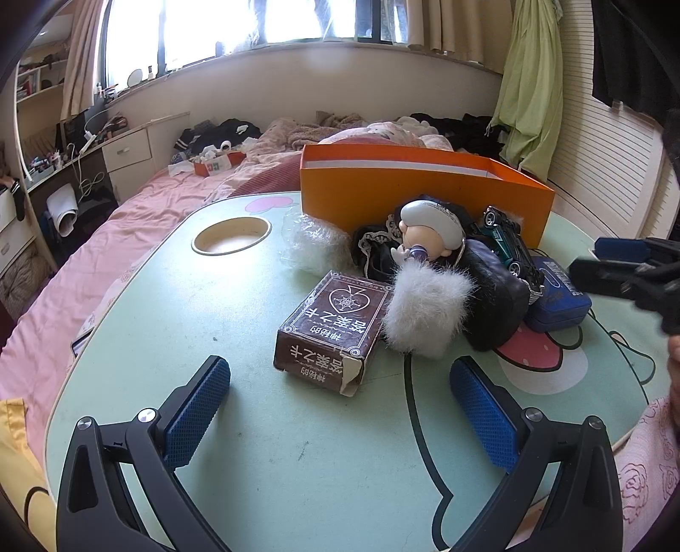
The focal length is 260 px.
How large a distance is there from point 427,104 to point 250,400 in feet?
4.835

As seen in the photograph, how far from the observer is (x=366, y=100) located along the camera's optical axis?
1083mm

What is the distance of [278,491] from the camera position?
75 millimetres

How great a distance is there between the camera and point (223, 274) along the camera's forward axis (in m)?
0.183

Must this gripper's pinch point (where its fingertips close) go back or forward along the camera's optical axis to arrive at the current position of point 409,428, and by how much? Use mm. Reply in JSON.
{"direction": "back", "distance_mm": 32}

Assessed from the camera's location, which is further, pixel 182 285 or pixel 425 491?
pixel 182 285

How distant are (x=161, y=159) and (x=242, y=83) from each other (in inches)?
22.59

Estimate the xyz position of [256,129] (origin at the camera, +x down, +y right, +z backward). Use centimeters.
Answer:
(-78.0, -40.9, -110.2)

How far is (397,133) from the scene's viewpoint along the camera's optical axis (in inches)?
23.00

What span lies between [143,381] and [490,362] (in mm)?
193

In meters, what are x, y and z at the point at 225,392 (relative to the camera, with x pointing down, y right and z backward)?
(0.050, -0.052, -0.105)

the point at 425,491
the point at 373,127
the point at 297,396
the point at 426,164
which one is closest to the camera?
the point at 425,491

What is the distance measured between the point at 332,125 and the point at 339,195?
1159 mm

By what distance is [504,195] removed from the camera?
0.183 m

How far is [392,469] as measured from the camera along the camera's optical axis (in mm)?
83

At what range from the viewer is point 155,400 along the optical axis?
10.0 centimetres

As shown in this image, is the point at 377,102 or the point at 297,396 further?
the point at 377,102

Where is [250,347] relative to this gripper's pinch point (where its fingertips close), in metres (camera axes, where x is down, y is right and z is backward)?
(-0.001, -0.047, -0.002)

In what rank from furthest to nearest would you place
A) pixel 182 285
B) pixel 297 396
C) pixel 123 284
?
pixel 123 284
pixel 182 285
pixel 297 396

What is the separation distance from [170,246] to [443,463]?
275 millimetres

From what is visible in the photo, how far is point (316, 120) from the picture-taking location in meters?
1.136

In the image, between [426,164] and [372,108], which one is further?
[372,108]

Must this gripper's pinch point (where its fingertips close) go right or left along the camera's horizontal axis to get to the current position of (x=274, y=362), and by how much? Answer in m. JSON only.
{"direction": "left", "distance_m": 0.029}

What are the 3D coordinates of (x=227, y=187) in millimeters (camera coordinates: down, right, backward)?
(-278, -317, -667)

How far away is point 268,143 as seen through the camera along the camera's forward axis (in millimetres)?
985

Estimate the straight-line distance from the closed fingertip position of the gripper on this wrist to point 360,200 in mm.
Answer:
108

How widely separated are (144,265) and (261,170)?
0.618 m
